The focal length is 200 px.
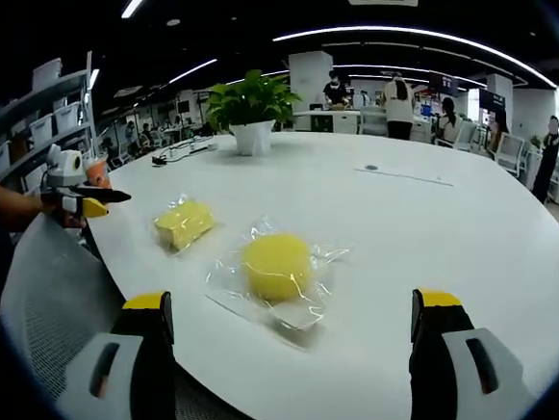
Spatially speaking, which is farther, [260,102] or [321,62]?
[321,62]

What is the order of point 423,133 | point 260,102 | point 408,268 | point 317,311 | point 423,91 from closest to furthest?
point 317,311, point 408,268, point 260,102, point 423,133, point 423,91

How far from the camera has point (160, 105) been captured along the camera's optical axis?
191.01 inches

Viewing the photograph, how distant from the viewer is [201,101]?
5.010 m

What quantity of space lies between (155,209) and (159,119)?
20.696 feet

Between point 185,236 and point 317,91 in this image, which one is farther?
point 317,91

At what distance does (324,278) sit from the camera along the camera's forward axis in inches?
9.02

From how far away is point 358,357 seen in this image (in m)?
0.137

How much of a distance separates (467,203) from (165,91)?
22.999ft

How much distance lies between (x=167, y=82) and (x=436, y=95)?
6639 millimetres

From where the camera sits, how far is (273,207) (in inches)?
15.55

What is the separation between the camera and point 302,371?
0.445ft

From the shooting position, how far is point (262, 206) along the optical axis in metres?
0.403

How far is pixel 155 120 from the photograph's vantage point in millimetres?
4928

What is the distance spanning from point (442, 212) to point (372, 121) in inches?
118.74

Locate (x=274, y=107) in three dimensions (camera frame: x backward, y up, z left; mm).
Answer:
(-658, 365, 21)

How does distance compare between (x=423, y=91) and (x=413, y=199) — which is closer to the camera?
(x=413, y=199)

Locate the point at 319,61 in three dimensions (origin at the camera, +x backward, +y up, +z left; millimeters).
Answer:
(-4452, 4137, -1059)

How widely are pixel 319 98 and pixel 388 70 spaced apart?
100.48 inches

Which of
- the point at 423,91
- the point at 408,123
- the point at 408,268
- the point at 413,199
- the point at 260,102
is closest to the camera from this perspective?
the point at 408,268

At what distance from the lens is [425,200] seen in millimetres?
347

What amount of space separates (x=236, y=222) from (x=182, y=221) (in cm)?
9.9

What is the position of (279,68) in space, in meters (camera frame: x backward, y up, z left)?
(-4.980, 4.183, 0.065)
